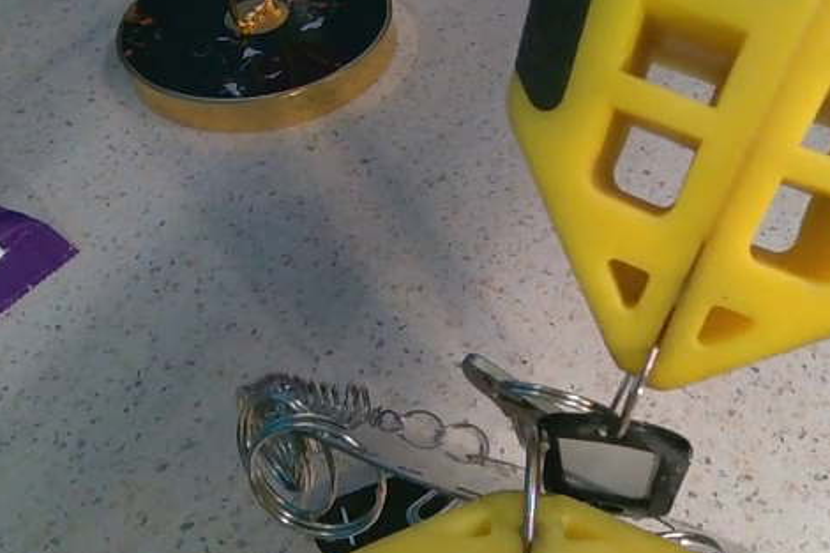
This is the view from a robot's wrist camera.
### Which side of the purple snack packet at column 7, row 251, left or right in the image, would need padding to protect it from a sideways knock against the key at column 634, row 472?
right

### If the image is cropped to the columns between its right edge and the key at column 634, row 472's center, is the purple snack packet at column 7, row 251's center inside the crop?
no

